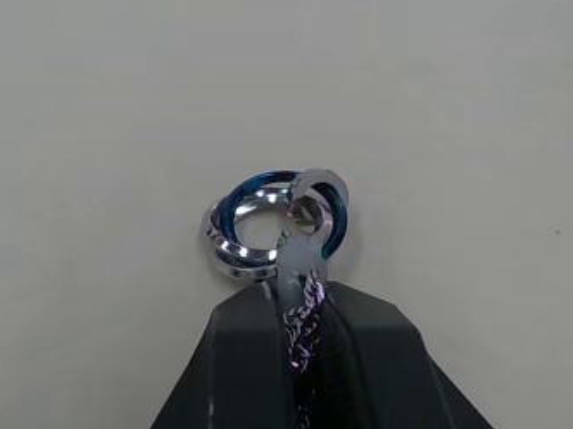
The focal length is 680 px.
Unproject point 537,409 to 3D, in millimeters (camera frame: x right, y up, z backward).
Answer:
(35, -28, -96)

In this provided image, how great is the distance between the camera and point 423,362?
2.81 inches

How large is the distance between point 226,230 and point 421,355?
4.6 centimetres

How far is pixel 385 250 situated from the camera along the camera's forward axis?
4.47 inches

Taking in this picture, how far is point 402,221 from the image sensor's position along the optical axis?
11.7 centimetres

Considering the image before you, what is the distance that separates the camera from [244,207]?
4.40 inches

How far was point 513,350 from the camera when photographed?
0.102 meters

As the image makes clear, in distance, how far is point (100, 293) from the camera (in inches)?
4.17

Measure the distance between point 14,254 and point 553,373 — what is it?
3.40 inches

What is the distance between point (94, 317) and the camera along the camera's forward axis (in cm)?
10.3

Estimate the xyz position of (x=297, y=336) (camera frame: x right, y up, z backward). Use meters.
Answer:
(0.001, -0.016, -0.085)

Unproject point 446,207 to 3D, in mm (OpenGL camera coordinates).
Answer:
(27, 1, -119)

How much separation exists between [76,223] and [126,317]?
0.021 metres

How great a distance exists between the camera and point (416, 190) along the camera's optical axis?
0.121m

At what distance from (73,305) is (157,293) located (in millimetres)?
13

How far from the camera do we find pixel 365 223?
0.117m
